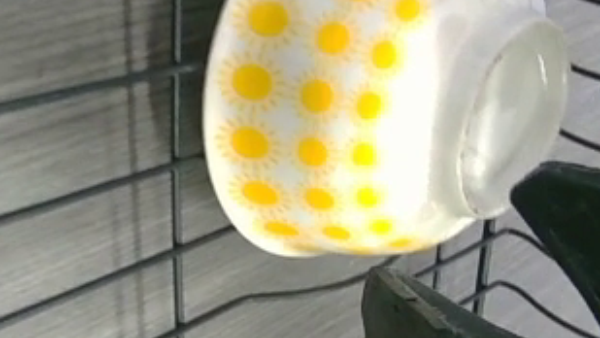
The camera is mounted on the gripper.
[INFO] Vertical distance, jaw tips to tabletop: 6.7 cm
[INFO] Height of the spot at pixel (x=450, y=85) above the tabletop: 7.2 cm
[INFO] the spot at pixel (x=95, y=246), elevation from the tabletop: 0.0 cm
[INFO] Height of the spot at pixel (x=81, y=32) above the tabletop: 0.0 cm
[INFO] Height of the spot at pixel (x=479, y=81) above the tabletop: 7.5 cm
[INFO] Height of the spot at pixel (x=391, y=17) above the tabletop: 6.0 cm
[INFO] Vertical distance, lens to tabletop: 17.2 cm
